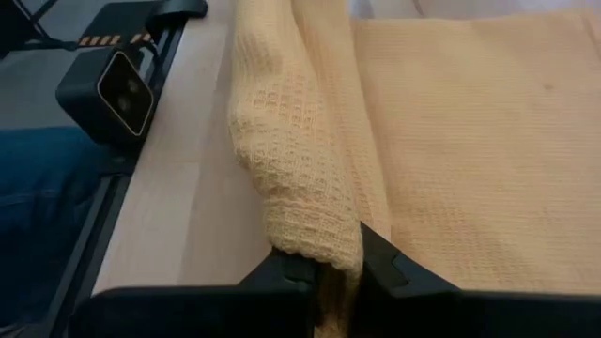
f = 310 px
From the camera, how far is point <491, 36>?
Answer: I'd say 0.237 m.
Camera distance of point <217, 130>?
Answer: I'd estimate 0.214 m.
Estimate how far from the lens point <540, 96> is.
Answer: Approximately 0.203 m.
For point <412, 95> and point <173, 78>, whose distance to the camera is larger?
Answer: I think point <173, 78>.
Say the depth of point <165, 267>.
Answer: It's about 0.162 m away.
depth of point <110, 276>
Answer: 0.161 m from the camera.
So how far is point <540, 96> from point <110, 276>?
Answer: Around 0.286 m, point to point.
